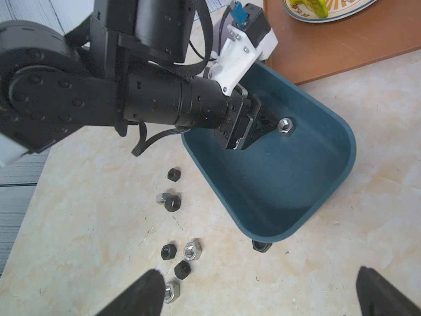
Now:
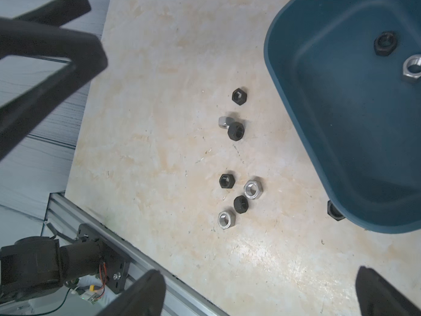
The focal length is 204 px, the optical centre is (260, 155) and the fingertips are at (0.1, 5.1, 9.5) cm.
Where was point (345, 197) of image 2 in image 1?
[260, 228]
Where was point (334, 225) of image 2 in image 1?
[263, 258]
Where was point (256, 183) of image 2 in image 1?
[194, 244]
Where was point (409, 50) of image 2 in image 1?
[280, 117]
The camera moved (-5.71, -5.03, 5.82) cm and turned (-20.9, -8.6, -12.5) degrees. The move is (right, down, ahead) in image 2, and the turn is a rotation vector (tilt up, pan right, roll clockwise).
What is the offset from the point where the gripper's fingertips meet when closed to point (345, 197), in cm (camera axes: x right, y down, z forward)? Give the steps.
Same point in image 1: (260, 228)
Lens distortion: small
Corrected for the turn = (260, 228) rotated by (20.9, 8.6, 12.5) degrees = (283, 153)
Disparity in x = 283 − 345 = -62 px
Pixels from centre = 283 − 260 = 23 px
Depth = (focal length × move right − pixels from centre × move ahead) / disparity = (204 × (-5.71) − 23 × 5.82) / (-62) = (-1164.84 − 133.86) / (-62) = -1298.7 / (-62) = 20.9 cm
Right of the camera ≈ 8.7 cm
Down from the camera ≈ 3.9 cm
From the fingertips = (right, down, depth) − fingertips = (8.7, 3.9, 20.9) − (0.1, 5.1, 9.5) = (8.6, -1.2, 11.4) cm
Is that point where the fingertips would close? no
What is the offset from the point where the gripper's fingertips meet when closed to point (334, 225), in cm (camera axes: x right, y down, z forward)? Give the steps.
Same point in image 1: (263, 258)
Lens distortion: small
Corrected for the turn = (263, 258) rotated by (20.9, 8.6, 12.5) degrees = (279, 178)
Disparity in x = 279 − 334 = -55 px
Pixels from centre = 279 − 260 = 19 px
Depth = (focal length × move right − pixels from centre × move ahead) / disparity = (204 × (-5.71) − 19 × 5.82) / (-55) = (-1164.84 − 110.58) / (-55) = -1275.42 / (-55) = 23.2 cm
Right of the camera ≈ 8.4 cm
Down from the camera ≈ 7.3 cm
From the fingertips = (right, down, depth) − fingertips = (8.4, 7.3, 23.2) − (0.1, 5.1, 9.5) = (8.3, 2.2, 13.7) cm
Is that point where the fingertips would close? no
